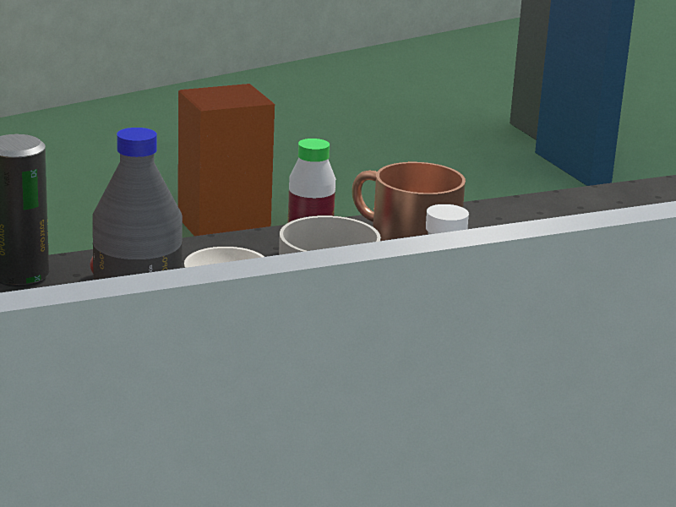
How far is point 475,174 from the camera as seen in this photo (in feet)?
14.555

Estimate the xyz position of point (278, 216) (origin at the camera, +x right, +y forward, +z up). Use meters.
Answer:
(-0.159, 4.072, 0.098)

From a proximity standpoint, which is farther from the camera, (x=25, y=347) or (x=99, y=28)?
(x=99, y=28)

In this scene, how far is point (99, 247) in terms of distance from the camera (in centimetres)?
117.3

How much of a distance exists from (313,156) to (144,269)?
0.334 m

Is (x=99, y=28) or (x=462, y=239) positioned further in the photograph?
(x=99, y=28)

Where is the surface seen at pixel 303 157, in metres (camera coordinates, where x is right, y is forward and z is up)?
(-0.033, 1.464, 0.092)

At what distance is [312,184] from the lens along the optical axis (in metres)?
1.464

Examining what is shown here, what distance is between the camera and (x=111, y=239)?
3.809ft

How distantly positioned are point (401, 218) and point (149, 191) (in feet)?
1.277

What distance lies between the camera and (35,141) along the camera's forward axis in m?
1.388

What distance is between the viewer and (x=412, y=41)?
18.680 feet

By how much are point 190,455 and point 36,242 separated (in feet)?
2.223

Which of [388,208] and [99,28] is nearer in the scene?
[388,208]

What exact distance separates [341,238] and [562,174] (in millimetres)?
3142

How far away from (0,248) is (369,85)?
3835mm

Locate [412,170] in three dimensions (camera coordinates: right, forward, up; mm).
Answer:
(76, 1555, 85)

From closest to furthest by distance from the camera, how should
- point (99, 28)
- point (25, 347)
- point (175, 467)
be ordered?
point (25, 347)
point (175, 467)
point (99, 28)

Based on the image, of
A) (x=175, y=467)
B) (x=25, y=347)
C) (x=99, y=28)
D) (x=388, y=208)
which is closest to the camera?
(x=25, y=347)

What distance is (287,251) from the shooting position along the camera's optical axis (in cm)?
133.8

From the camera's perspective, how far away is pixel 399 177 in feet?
5.099

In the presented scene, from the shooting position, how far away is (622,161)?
4595 mm

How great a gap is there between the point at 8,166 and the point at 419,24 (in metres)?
4.488
